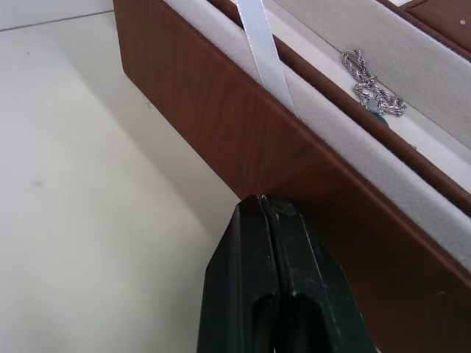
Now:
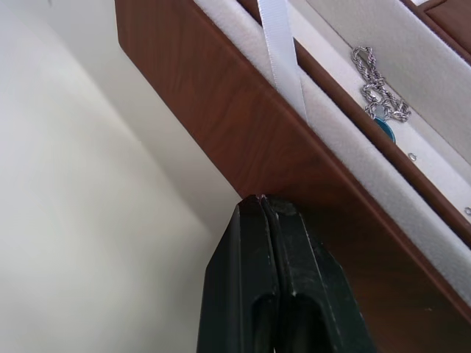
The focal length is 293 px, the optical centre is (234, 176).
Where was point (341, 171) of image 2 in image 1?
moved
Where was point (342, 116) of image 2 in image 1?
moved
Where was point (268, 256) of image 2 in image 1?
on the gripper
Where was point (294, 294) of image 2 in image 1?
on the gripper
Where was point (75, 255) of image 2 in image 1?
out of view
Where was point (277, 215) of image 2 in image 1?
on the gripper
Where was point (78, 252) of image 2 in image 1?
out of view
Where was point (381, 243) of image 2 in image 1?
on the gripper
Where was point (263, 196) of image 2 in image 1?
on the gripper
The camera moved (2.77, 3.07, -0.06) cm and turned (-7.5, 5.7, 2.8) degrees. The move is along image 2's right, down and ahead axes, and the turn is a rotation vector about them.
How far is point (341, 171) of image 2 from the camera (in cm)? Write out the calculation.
In image 1: it moved, so can't triangulate
Depth by eye: about 7.1 cm
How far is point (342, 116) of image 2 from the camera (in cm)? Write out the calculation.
In image 1: it moved, so can't triangulate
Depth by eye: about 7.2 cm
